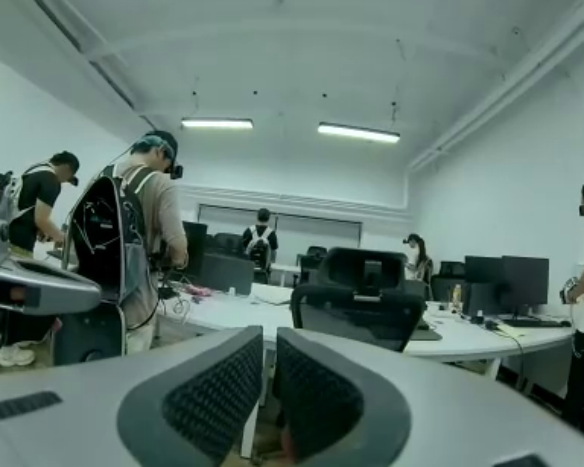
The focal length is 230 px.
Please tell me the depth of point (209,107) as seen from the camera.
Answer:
Approximately 142 inches.
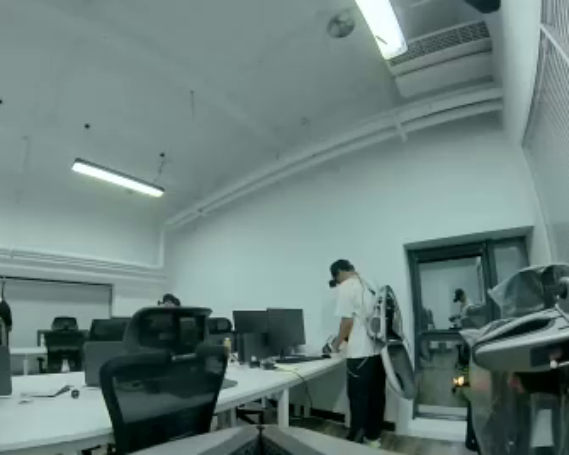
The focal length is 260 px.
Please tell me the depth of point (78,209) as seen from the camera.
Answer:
Approximately 133 inches.
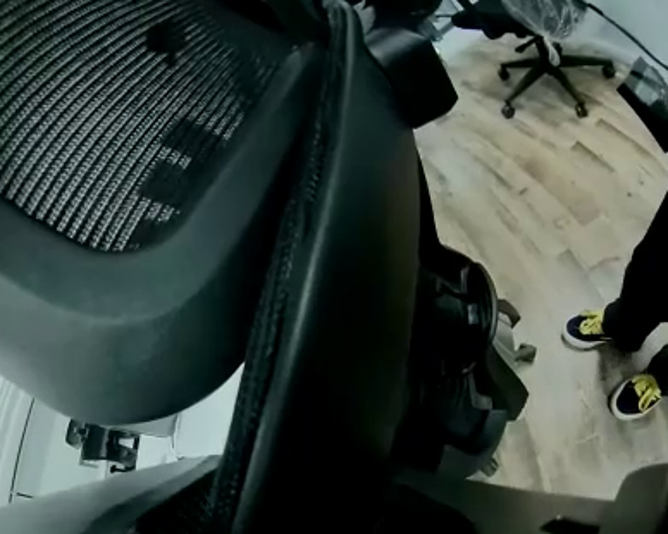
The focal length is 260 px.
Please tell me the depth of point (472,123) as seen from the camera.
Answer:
Approximately 58 inches.
